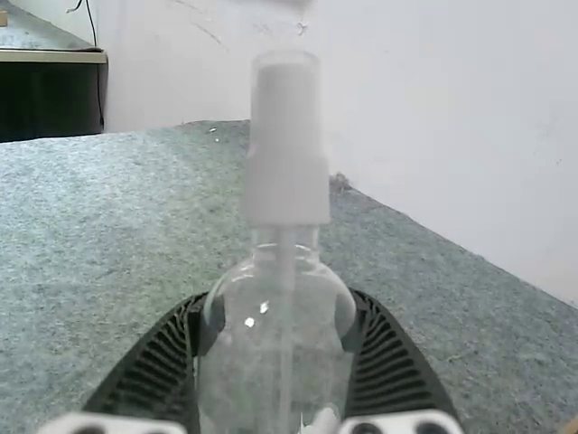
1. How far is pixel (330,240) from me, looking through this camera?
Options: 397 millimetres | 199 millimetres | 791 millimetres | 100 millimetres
397 millimetres
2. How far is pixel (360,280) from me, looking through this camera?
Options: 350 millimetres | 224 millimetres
350 millimetres
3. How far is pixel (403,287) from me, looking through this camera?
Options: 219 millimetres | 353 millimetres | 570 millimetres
353 millimetres
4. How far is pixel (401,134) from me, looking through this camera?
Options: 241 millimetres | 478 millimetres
478 millimetres
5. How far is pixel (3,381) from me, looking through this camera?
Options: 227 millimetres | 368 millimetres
227 millimetres
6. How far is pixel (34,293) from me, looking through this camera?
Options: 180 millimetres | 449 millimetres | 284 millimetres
284 millimetres
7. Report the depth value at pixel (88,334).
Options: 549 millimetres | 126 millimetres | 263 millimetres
263 millimetres
